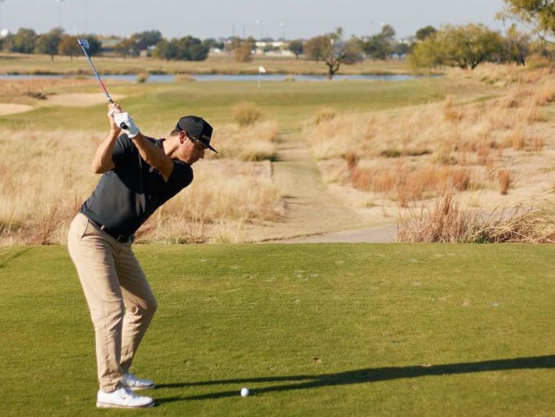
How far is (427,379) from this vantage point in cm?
668

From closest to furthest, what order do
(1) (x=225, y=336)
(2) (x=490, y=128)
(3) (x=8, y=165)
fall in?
1. (1) (x=225, y=336)
2. (3) (x=8, y=165)
3. (2) (x=490, y=128)

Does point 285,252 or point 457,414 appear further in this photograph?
point 285,252

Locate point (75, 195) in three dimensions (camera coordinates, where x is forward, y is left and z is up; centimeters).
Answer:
(1848, 410, 26)

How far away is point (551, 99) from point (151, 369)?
128ft

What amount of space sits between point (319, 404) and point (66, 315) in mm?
3127

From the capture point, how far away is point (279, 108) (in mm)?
53667

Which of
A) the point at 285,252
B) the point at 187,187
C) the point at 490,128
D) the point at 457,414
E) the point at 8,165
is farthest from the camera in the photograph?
the point at 490,128

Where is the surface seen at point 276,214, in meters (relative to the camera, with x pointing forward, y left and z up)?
(20.99, 0.01, -0.14)

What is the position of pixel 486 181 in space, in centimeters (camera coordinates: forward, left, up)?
(2360, -538, 70)

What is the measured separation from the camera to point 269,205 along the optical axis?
2203 cm

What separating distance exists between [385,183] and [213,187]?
508cm

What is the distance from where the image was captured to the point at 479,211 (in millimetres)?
15180

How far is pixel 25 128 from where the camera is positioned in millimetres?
41549

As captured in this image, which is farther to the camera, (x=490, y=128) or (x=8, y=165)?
(x=490, y=128)

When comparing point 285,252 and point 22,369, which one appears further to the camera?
point 285,252

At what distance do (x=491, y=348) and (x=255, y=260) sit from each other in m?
4.18

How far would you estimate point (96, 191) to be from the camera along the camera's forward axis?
5.99 metres

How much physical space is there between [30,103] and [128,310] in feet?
185

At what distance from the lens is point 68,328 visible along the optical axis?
7.92 metres

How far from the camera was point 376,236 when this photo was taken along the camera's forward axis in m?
15.7

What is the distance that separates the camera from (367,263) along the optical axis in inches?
427

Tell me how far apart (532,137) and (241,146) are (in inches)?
405
